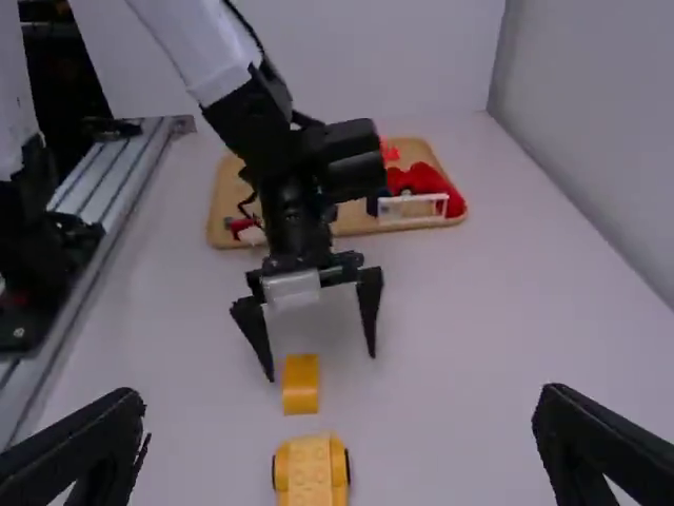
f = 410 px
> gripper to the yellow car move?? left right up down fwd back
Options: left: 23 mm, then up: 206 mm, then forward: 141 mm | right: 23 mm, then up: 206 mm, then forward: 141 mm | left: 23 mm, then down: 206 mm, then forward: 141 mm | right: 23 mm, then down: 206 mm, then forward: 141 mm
left: 23 mm, then down: 206 mm, then forward: 141 mm
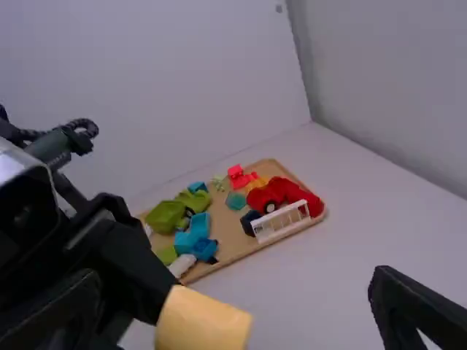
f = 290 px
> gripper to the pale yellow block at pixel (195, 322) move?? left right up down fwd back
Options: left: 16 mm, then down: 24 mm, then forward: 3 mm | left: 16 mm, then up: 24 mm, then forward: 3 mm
left: 16 mm, then down: 24 mm, then forward: 3 mm
